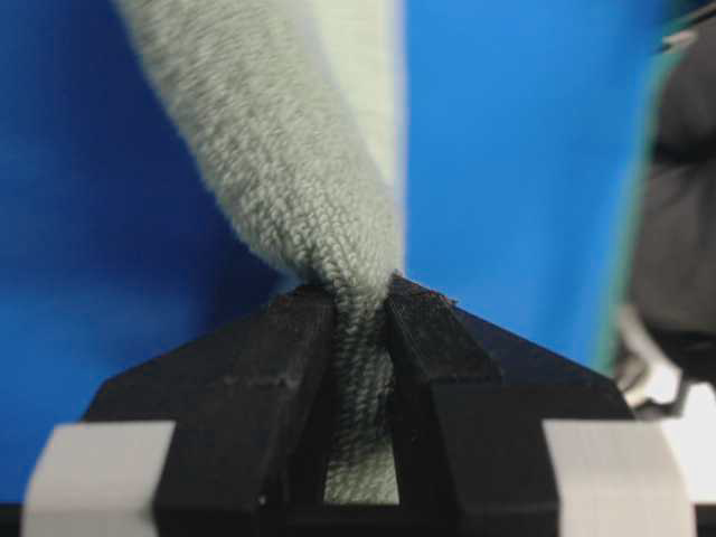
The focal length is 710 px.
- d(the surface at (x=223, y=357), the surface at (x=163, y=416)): 1.6 centimeters
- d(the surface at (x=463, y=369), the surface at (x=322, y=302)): 4.0 centimeters
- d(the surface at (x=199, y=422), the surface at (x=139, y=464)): 1.2 centimeters
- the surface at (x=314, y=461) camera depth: 12.2 centimeters
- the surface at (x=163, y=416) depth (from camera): 8.8 centimeters
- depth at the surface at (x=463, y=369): 9.9 centimeters
